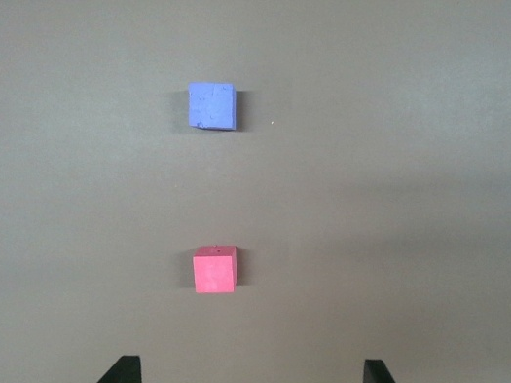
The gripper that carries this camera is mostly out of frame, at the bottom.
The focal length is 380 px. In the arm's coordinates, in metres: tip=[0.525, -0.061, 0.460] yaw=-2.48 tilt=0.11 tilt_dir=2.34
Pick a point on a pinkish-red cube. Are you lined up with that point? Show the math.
Pinkish-red cube: pixel (213, 260)
Spot straight below the gripper: (267, 221)
Offset right in the picture ≈ -0.082 m
Offset up in the picture ≈ -0.050 m
Picture right, in the arm's axes = (cos(yaw), sin(yaw)) = (cos(-2.48), sin(-2.48)) = (-0.789, -0.614)
Picture up, in the arm's axes = (-sin(yaw), cos(yaw)) = (0.614, -0.789)
Move = offset right · picture right + offset up · picture up = -0.082 · (-0.789, -0.614) + (-0.050) · (0.614, -0.789) = (0.034, 0.090) m
New position = tip + move = (0.525, -0.061) + (0.034, 0.090) = (0.559, 0.029) m
Length of the move = √(0.034² + 0.090²) = 0.096 m
Lined up (within 0.02 m)? 0.096 ≥ 0.02, so no
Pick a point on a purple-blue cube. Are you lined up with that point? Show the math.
Purple-blue cube: pixel (211, 99)
Spot straight below the gripper: (267, 221)
Offset right in the picture ≈ -0.073 m
Offset up in the picture ≈ 0.182 m
Picture right, in the arm's axes = (cos(yaw), sin(yaw)) = (cos(-2.48), sin(-2.48)) = (-0.789, -0.614)
Picture up, in the arm's axes = (-sin(yaw), cos(yaw)) = (0.614, -0.789)
Move = offset right · picture right + offset up · picture up = -0.073 · (-0.789, -0.614) + 0.182 · (0.614, -0.789) = (0.169, -0.099) m
New position = tip + move = (0.525, -0.061) + (0.169, -0.099) = (0.694, -0.160) m
Length of the move = √(0.169² + (-0.099)²) = 0.196 m
Lined up (within 0.02 m)? 0.196 ≥ 0.02, so no
